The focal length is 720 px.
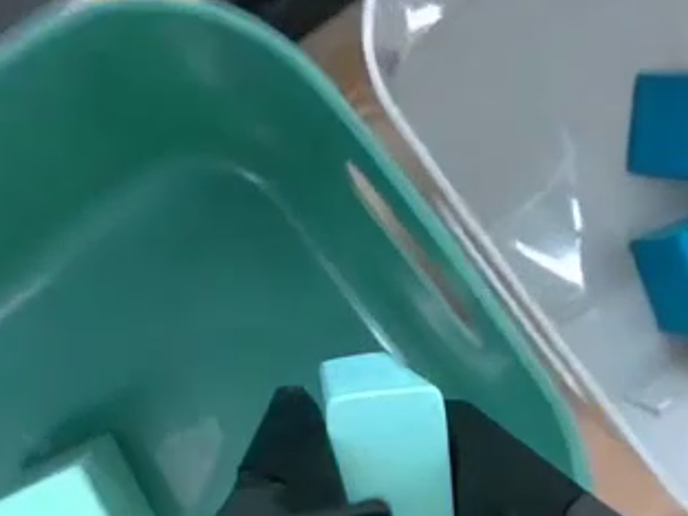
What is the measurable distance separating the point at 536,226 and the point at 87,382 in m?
0.137

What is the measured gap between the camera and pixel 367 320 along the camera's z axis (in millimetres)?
207

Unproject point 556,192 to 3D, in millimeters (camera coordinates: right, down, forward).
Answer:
(63, -19, 211)

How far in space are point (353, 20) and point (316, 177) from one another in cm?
5.3

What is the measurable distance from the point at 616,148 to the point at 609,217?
0.020 m

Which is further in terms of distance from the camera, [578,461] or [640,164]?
[640,164]

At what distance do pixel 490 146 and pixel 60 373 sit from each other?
139 mm

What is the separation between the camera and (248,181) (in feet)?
0.667

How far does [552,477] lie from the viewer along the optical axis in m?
0.078

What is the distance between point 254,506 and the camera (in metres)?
0.066

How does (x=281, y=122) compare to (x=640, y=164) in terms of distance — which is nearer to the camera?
(x=281, y=122)

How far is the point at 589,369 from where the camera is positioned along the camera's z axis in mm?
210

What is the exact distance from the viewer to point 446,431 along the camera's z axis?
91 millimetres

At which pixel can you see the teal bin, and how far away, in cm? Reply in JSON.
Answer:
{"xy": [3, 221], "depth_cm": 17.6}

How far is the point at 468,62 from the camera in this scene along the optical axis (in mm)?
209

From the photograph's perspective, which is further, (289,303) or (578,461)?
(289,303)

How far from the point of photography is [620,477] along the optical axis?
0.214 m

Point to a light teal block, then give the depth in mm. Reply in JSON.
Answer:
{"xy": [380, 406], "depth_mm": 87}

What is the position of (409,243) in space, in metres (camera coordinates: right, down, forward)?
(0.014, -0.003, 0.155)
